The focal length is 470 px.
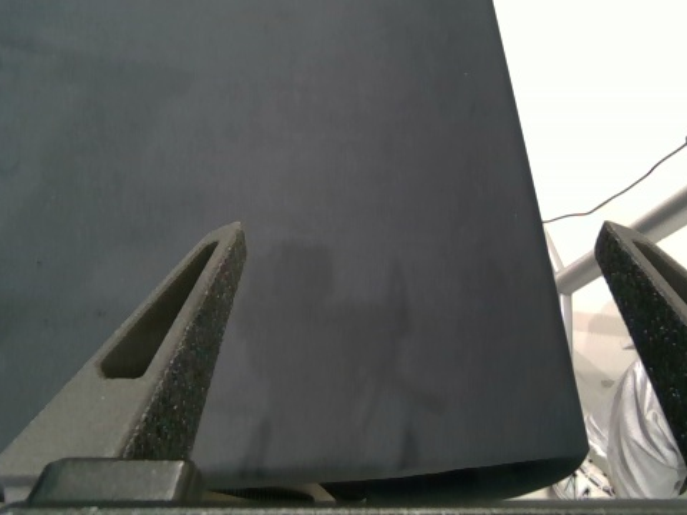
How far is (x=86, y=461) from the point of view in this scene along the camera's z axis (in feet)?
0.209

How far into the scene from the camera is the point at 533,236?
0.423 metres

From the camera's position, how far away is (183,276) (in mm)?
103

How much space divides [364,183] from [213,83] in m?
0.169

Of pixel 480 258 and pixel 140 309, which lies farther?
pixel 480 258

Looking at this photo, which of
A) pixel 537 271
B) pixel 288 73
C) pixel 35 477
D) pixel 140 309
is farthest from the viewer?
pixel 288 73

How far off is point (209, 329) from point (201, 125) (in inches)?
13.94

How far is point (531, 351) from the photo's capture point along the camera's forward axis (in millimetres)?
377

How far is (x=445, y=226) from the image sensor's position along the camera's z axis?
0.414m

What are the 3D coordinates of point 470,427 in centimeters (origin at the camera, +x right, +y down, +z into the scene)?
(9.7, 12.9, 34.6)

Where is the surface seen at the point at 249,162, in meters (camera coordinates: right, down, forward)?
(-0.080, -0.083, 0.410)

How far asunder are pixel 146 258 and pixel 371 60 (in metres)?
0.298

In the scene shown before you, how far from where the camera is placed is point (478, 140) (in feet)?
1.512

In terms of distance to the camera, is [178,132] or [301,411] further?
[178,132]

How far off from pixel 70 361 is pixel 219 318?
270 millimetres

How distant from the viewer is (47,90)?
40.8cm

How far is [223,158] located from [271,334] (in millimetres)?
160

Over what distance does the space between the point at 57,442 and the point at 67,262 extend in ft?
1.062

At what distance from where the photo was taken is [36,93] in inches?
15.92

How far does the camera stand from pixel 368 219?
15.96 inches

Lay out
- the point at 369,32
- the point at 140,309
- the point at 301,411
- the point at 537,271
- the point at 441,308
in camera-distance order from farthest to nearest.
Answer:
the point at 369,32 → the point at 537,271 → the point at 441,308 → the point at 301,411 → the point at 140,309

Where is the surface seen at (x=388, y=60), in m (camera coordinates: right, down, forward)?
(0.048, -0.208, 0.488)
